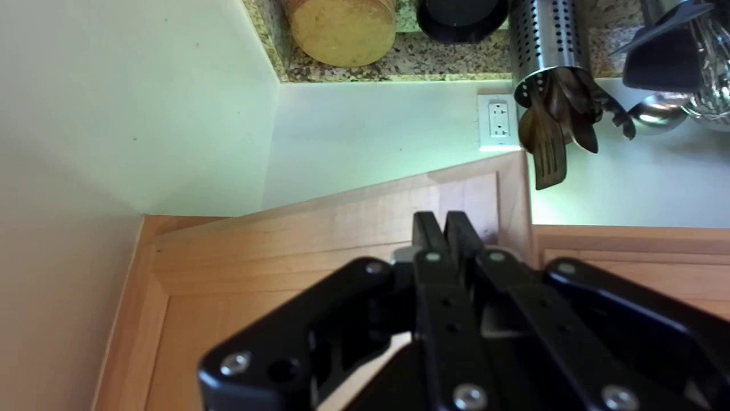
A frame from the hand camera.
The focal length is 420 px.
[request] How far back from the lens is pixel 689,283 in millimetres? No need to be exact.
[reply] ~344 millimeters
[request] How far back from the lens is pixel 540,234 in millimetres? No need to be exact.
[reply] ~369 millimeters
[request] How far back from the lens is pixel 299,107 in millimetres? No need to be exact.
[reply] ~807 millimeters
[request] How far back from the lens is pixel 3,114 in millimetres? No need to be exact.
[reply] ~279 millimeters
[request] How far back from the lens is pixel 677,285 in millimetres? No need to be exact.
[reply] ~345 millimeters
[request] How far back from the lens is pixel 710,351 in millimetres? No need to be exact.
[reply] ~90 millimeters
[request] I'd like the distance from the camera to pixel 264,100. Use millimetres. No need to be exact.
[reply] ~756 millimeters
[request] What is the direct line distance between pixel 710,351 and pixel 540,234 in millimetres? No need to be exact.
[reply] ~290 millimeters
